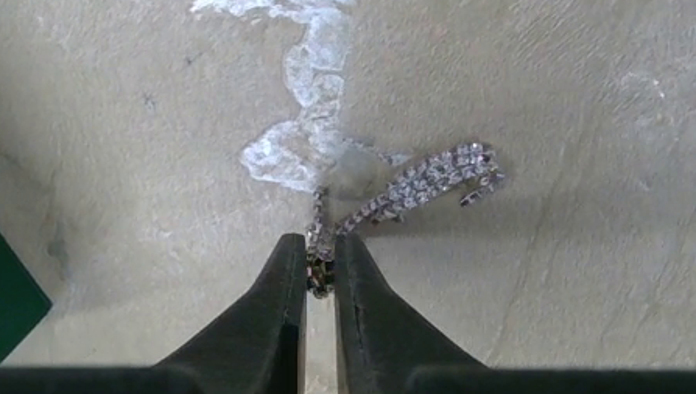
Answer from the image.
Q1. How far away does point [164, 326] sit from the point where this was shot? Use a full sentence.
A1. Point [164, 326] is at a depth of 186 mm.

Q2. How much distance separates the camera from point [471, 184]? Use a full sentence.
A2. In camera coordinates, point [471, 184] has a depth of 146 mm.

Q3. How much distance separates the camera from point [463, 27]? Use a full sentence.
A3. Along the camera's viewing axis, point [463, 27] is 130 mm out.

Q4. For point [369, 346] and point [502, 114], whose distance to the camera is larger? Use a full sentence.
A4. In terms of distance to the camera, between point [369, 346] and point [502, 114] the larger belongs to point [502, 114].

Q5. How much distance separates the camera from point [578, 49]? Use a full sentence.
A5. The estimated depth of point [578, 49] from the camera is 127 mm.

